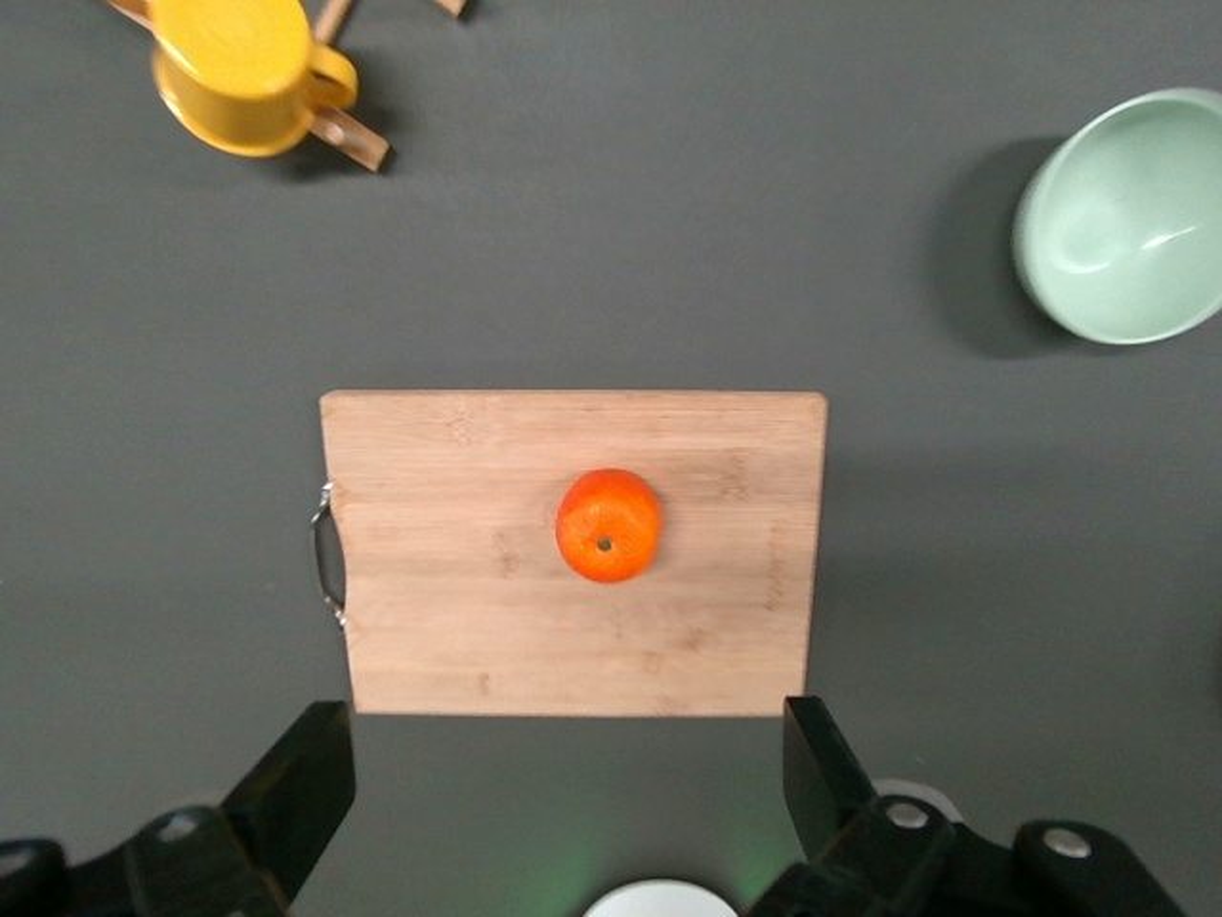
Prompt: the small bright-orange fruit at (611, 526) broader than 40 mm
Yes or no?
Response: yes

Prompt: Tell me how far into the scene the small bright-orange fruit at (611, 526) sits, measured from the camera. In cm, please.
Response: 45 cm

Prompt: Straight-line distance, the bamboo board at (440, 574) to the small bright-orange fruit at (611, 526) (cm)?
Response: 15 cm

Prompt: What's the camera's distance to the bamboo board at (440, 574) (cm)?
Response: 52 cm

